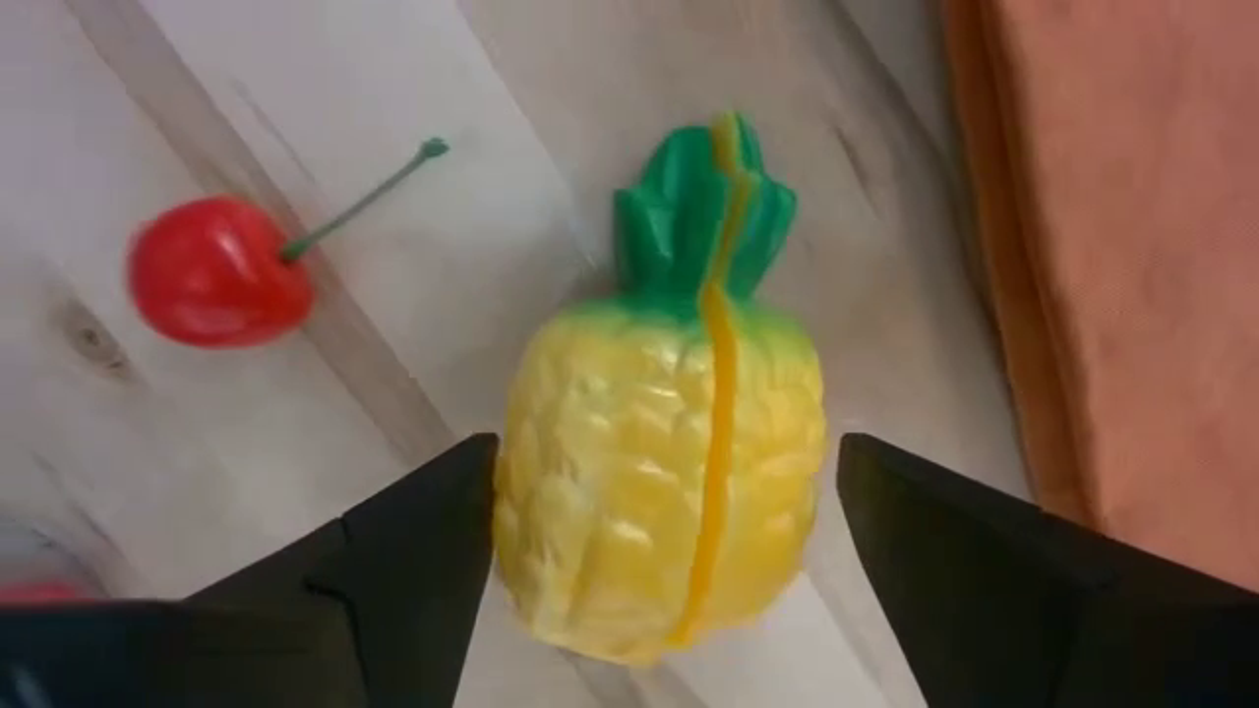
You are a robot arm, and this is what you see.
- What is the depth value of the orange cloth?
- 3.7 in.
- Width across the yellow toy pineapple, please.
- 1.7 in.
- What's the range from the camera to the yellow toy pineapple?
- 3.2 in.
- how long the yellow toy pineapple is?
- 3.1 in.
